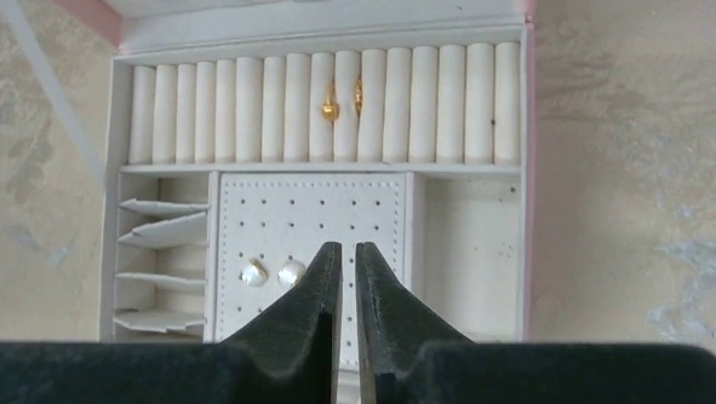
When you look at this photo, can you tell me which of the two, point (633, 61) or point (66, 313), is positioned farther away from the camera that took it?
Point (66, 313)
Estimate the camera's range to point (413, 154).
~25.6 cm
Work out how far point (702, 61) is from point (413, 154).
~16.8 cm
